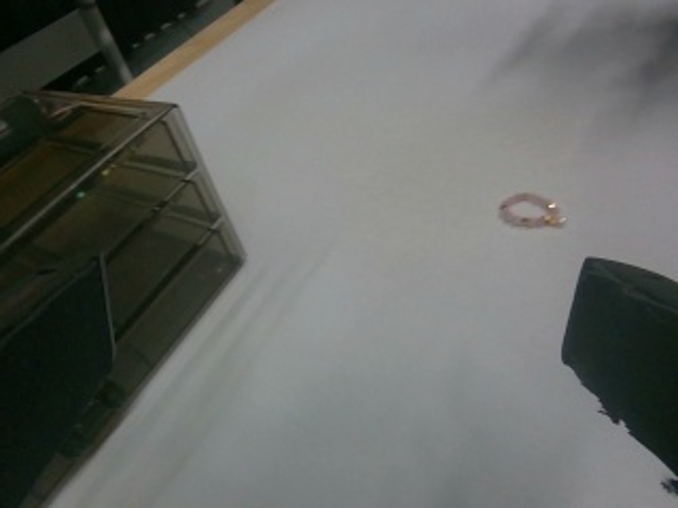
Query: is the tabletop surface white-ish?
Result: Yes, it's whitish.
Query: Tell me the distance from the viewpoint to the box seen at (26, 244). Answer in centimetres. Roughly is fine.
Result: 16 cm.
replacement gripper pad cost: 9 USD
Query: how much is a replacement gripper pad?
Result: A replacement gripper pad costs 9 USD.
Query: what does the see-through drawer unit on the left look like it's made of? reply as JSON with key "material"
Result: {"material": "plastic"}
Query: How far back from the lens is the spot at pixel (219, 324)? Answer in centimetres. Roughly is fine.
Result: 24 cm.
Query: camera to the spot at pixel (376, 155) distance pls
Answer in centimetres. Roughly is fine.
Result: 32 cm.
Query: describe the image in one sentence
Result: A small pink bracelet lies on a white tabletop, with a transparent brownish drawer box on the left and dark gripper fingers at both sides.
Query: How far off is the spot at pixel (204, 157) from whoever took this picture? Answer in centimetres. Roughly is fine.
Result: 35 cm.
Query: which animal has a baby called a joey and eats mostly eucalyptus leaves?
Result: The koala
